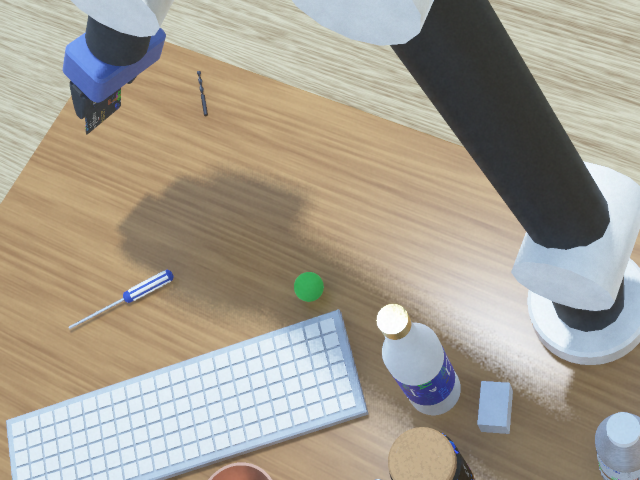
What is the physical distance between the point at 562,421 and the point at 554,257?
26.4 cm

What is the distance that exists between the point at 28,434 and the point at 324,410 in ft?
1.208

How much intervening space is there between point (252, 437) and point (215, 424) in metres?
0.049

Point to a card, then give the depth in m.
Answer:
[102,111], 1.264 m

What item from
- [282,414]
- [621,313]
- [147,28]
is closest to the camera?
[147,28]

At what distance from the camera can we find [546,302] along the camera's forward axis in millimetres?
1216

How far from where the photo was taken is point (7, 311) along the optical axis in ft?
4.719

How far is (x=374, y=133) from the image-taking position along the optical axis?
4.601 feet

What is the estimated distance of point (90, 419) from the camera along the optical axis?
4.344ft

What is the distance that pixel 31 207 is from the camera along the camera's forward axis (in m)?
1.496

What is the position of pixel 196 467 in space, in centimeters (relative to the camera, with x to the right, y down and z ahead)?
(-14.2, 26.1, 127.3)

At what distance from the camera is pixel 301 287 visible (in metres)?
1.303

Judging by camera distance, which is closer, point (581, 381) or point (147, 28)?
point (147, 28)

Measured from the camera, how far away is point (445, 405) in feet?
3.979

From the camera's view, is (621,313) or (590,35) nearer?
(621,313)

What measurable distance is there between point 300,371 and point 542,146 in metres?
0.492

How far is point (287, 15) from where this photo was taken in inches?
89.95

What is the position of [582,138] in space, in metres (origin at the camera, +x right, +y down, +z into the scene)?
(0.472, -0.182, 1.996)

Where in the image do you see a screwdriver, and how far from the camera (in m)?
(137, 292), 1.381 m
